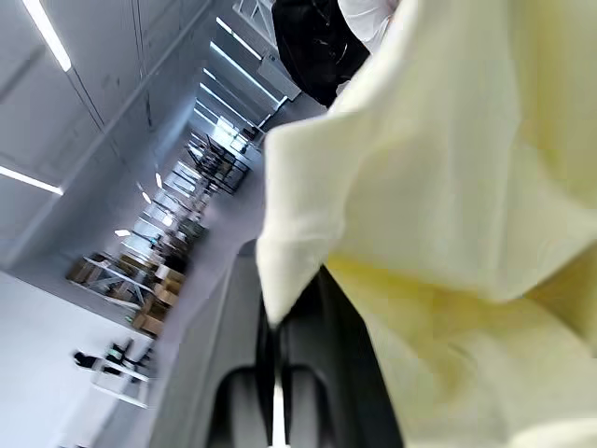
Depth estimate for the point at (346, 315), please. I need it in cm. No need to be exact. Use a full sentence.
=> The point at (346, 315) appears at a camera distance of 6 cm.
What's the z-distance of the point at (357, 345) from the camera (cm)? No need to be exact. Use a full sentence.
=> The distance between the lens and the point at (357, 345) is 6 cm.
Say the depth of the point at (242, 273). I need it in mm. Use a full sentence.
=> The z-distance from the camera to the point at (242, 273) is 62 mm.
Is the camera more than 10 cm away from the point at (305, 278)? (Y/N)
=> N.
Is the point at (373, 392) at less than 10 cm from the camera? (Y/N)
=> Y.
